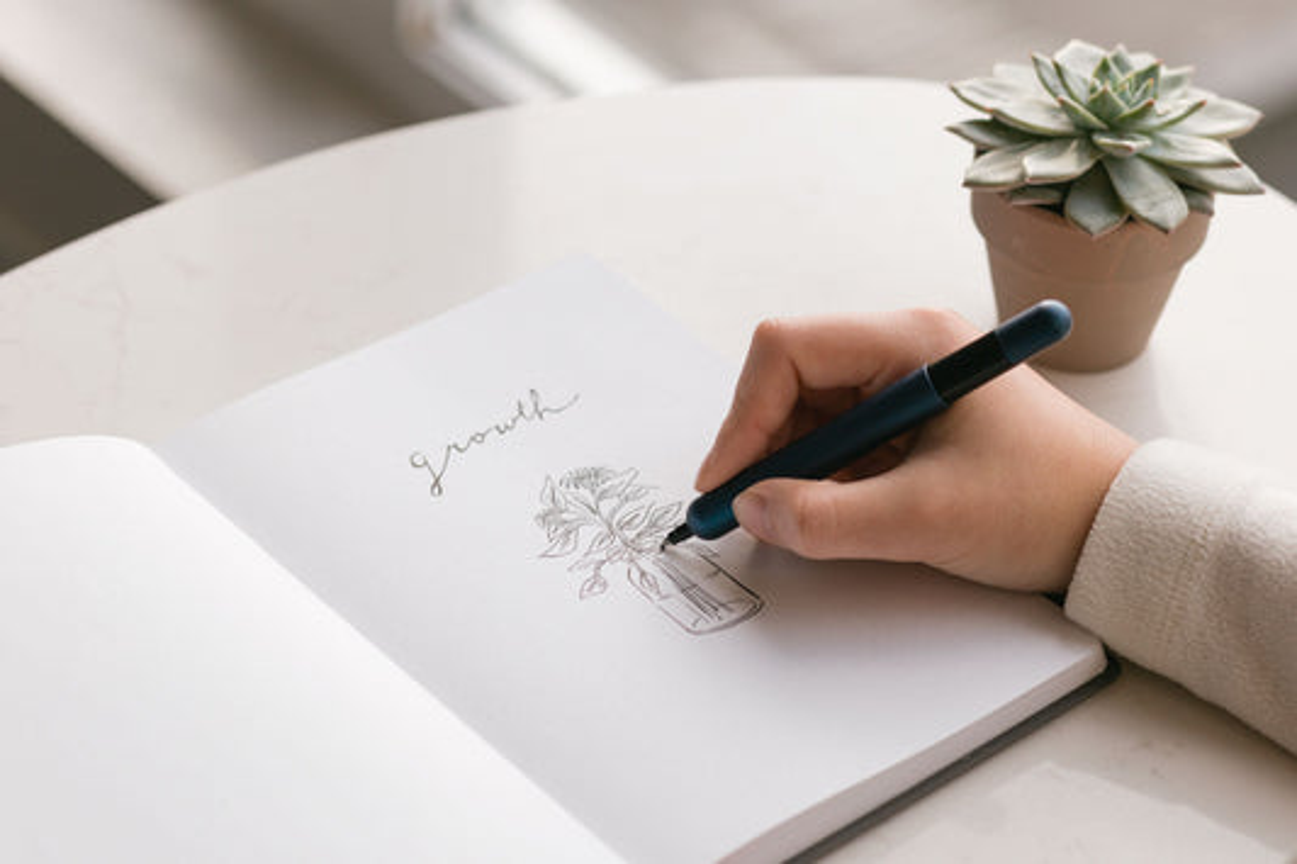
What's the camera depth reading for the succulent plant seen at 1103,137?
757mm
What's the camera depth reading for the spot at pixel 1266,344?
829mm
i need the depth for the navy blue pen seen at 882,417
709mm
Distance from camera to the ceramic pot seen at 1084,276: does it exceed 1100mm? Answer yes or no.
no
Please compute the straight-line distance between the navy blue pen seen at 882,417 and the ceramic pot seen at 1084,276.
109mm
